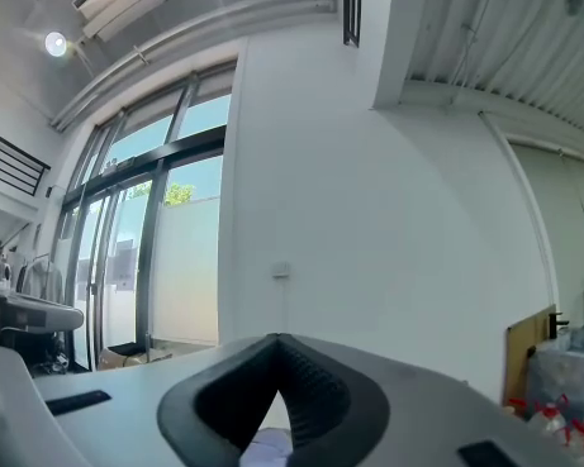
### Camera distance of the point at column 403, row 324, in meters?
I'd say 0.884 m.

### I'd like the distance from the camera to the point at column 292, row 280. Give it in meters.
I'd estimate 1.020 m.

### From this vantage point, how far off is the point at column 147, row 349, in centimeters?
It's 106.5 cm away.

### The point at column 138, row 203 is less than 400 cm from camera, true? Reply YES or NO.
YES

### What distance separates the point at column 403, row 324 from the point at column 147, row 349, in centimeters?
Roughly 173.6 cm in a straight line.

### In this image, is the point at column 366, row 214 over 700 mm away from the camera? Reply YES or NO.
YES

